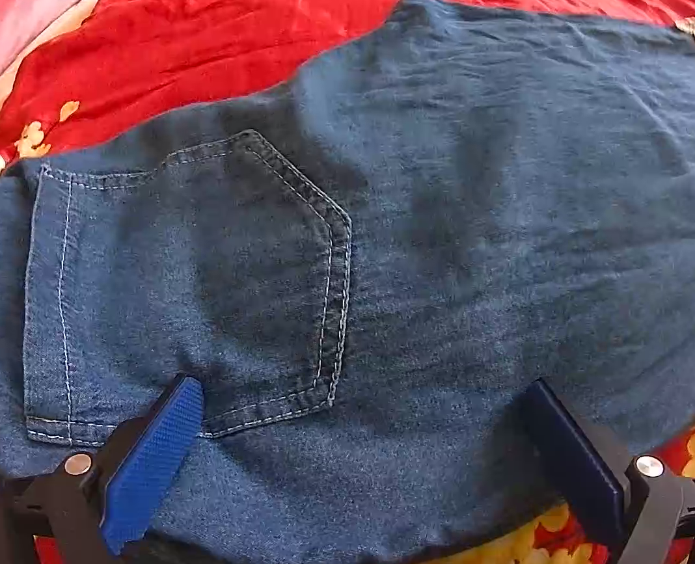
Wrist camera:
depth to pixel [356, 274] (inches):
4.6
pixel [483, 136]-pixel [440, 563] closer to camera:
pixel [440, 563]
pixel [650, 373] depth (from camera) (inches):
3.9
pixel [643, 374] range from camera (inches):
3.9
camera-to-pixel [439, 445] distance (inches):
3.9
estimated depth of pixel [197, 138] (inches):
5.4
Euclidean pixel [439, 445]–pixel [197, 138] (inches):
5.3
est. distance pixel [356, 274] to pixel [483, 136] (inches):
2.9
